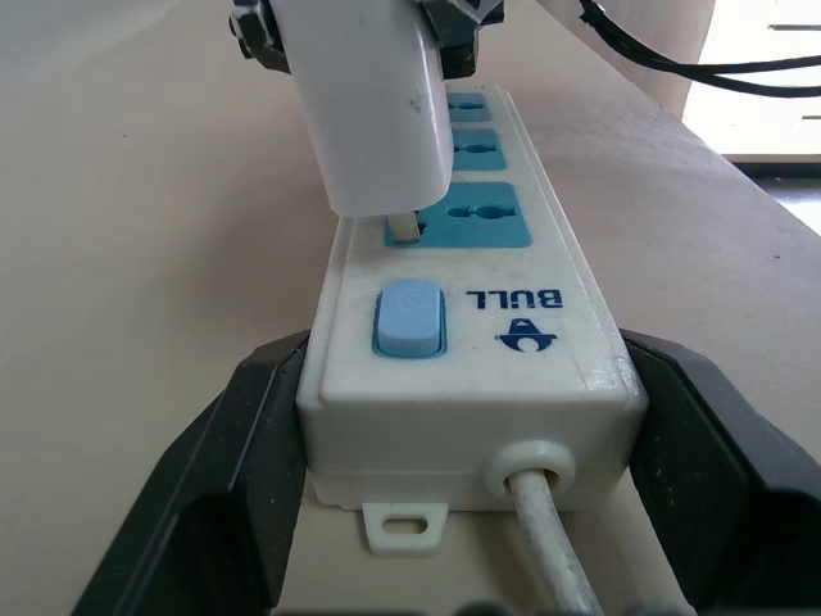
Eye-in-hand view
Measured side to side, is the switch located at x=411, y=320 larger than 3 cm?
No.
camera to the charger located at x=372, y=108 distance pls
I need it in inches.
About 3.4 in.
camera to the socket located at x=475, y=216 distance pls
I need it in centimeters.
About 12.7 cm.
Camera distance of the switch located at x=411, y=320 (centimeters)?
About 9.1 cm.
